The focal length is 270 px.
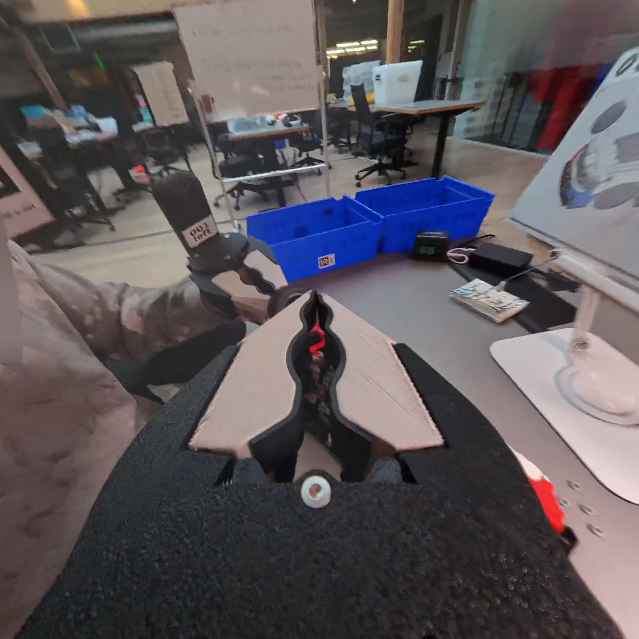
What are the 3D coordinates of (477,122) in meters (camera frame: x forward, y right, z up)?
(4.782, 2.823, 3.517)

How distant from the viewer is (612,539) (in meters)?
0.242

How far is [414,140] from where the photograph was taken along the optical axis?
498.7 centimetres

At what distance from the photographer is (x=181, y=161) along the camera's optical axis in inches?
184.91

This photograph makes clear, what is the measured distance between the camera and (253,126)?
258.1 cm

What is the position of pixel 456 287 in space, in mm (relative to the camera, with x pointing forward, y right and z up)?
(548, 279, 66)

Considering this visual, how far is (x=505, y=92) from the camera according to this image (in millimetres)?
4196

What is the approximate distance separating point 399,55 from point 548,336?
5925 millimetres

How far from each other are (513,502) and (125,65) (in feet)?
24.372

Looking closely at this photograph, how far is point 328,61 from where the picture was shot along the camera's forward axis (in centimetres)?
497.5

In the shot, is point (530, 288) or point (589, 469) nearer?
point (589, 469)

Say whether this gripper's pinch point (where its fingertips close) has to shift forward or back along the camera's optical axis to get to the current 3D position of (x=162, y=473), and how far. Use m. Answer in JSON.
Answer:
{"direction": "back", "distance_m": 0.095}

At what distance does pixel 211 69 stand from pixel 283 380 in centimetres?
259.3

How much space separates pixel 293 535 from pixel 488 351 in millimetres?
457

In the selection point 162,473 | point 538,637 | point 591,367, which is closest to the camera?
point 538,637

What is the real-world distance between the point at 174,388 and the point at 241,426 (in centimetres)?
41.5

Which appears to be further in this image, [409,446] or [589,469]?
[589,469]

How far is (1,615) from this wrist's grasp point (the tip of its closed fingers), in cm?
32.2

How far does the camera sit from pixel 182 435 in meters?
0.066

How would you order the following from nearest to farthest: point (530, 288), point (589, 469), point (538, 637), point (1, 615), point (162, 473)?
point (538, 637)
point (162, 473)
point (1, 615)
point (589, 469)
point (530, 288)

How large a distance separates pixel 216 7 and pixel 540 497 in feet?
8.841

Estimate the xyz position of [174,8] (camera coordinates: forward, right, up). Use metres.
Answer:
(1.645, -0.891, 1.911)

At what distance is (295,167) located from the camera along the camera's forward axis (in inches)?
148.72

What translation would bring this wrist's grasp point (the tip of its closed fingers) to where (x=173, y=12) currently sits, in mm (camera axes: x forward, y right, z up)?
(1507, -902, 1885)

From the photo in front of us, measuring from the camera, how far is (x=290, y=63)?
75.99 inches

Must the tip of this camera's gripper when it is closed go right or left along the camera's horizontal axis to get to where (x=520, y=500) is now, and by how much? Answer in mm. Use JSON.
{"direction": "right", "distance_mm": 41}

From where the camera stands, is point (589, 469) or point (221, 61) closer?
point (589, 469)
